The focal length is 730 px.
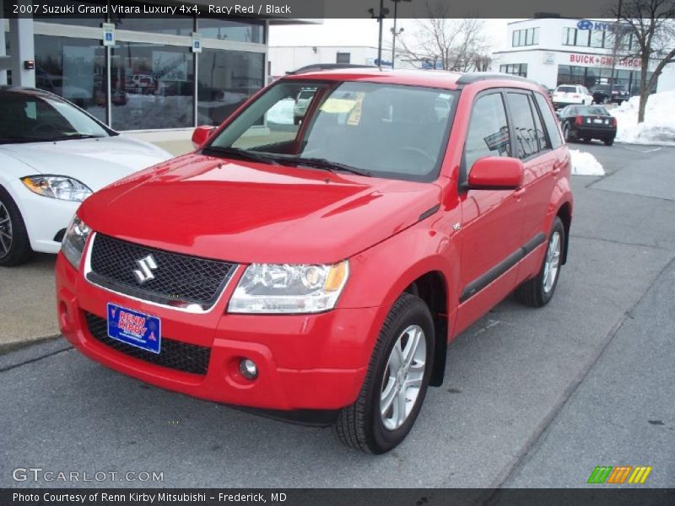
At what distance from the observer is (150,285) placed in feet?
10.3

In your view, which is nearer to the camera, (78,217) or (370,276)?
(370,276)

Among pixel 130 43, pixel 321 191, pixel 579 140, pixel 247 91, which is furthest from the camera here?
pixel 579 140

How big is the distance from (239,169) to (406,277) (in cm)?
127

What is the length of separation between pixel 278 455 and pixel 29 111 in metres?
4.86

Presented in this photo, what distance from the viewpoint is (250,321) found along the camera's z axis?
9.57 feet

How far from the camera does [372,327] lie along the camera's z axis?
9.91 ft

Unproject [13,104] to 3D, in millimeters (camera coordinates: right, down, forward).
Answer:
(-3029, -1394, 6809)

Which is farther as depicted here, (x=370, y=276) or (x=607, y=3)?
(x=607, y=3)

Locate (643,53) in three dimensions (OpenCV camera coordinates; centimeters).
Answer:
(1369, -893, 3256)

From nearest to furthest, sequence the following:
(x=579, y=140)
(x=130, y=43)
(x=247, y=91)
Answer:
(x=130, y=43)
(x=247, y=91)
(x=579, y=140)

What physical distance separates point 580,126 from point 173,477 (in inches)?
980

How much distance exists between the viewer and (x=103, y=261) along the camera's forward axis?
3.32 meters

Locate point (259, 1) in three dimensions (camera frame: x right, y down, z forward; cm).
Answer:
(-185, -598, 1728)

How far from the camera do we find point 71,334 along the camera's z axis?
3.44m

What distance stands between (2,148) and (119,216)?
11.0ft

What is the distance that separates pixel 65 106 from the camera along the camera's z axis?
287 inches

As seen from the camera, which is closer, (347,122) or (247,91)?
(347,122)

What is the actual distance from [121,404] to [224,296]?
1.25 meters

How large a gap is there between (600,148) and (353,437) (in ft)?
78.9

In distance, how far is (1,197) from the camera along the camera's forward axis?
18.8 ft

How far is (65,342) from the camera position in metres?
4.61

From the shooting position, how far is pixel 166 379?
3.08 m
